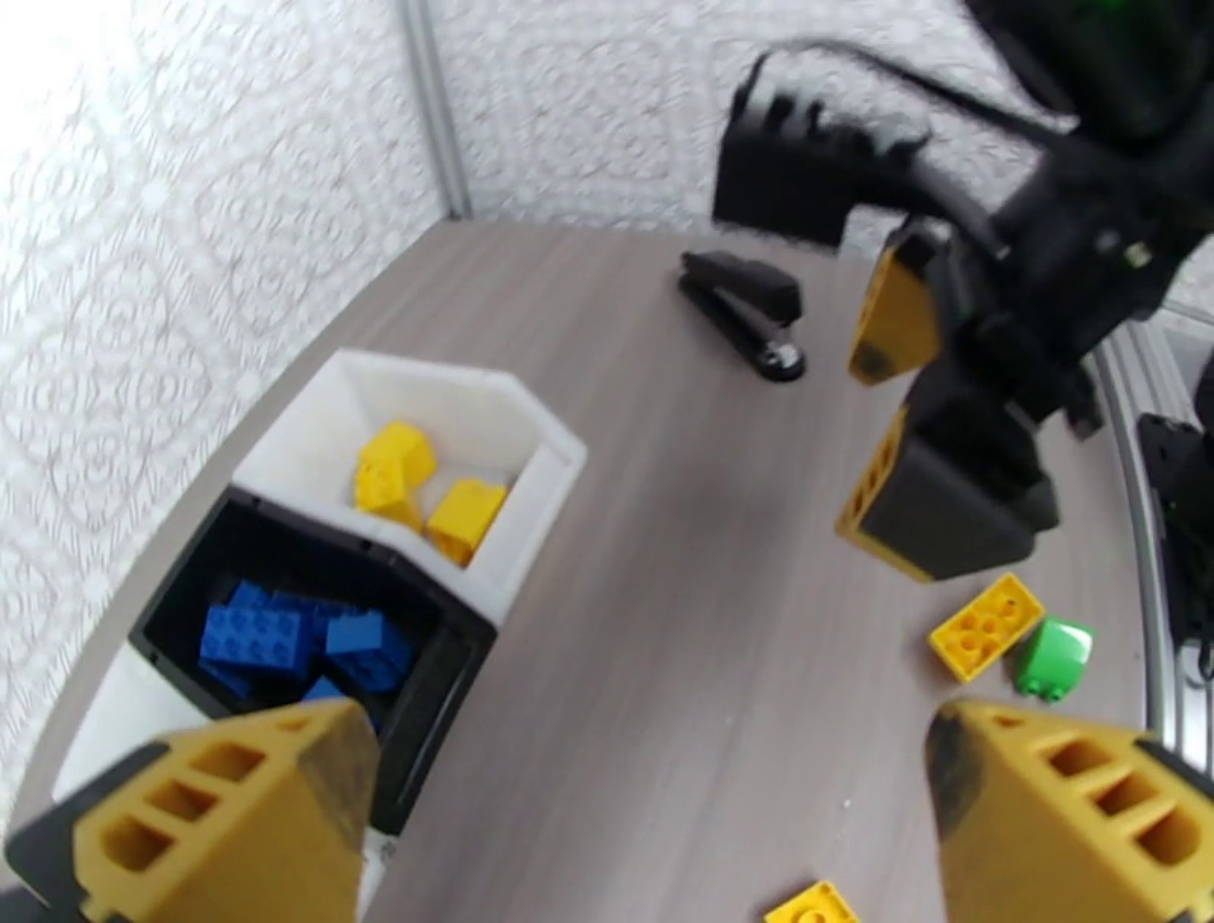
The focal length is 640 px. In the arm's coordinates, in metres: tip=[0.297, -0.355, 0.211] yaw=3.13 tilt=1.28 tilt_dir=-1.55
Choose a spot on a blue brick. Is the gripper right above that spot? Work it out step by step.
Blue brick: pixel (364, 645)
Spot straight below the gripper: (688, 875)
Error right in the image ≈ -0.148 m
Error up in the image ≈ 0.097 m
Image right, in the arm's axes = (cos(yaw), sin(yaw)) = (cos(3.13), sin(3.13)) = (-1.000, 0.012)
Image up, in the arm's axes = (-sin(yaw), cos(yaw)) = (-0.012, -1.000)
Move = error right · image right + error up · image up = -0.148 · (-1.000, 0.012) + 0.097 · (-0.012, -1.000) = (0.147, -0.099) m
Target = tip + move = (0.297, -0.355) + (0.147, -0.099) = (0.444, -0.454) m
Distance to move = √(0.147² + (-0.099)²) = 0.177 m
Lined up (within 0.02 m)? 0.177 ≥ 0.02, so no
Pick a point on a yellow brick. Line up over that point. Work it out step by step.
Yellow brick: pixel (402, 444)
Spot straight below the gripper: (688, 875)
Error right in the image ≈ -0.166 m
Error up in the image ≈ 0.246 m
Image right, in the arm's axes = (cos(yaw), sin(yaw)) = (cos(3.13), sin(3.13)) = (-1.000, 0.012)
Image up, in the arm's axes = (-sin(yaw), cos(yaw)) = (-0.012, -1.000)
Move = error right · image right + error up · image up = -0.166 · (-1.000, 0.012) + 0.246 · (-0.012, -1.000) = (0.163, -0.248) m
Target = tip + move = (0.297, -0.355) + (0.163, -0.248) = (0.460, -0.603) m
Distance to move = √(0.163² + (-0.248)²) = 0.297 m
Lined up before the move (within 0.02 m)? 0.297 ≥ 0.02, so no
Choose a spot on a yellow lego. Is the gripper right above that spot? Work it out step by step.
Yellow lego: pixel (1000, 617)
Spot straight below the gripper: (688, 875)
Error right in the image ≈ 0.167 m
Error up in the image ≈ 0.103 m
Image right, in the arm's axes = (cos(yaw), sin(yaw)) = (cos(3.13), sin(3.13)) = (-1.000, 0.012)
Image up, in the arm's axes = (-sin(yaw), cos(yaw)) = (-0.012, -1.000)
Move = error right · image right + error up · image up = 0.167 · (-1.000, 0.012) + 0.103 · (-0.012, -1.000) = (-0.168, -0.101) m
Target = tip + move = (0.297, -0.355) + (-0.168, -0.101) = (0.129, -0.456) m
Distance to move = √((-0.168)² + (-0.101)²) = 0.196 m
Lined up (within 0.02 m)? 0.196 ≥ 0.02, so no
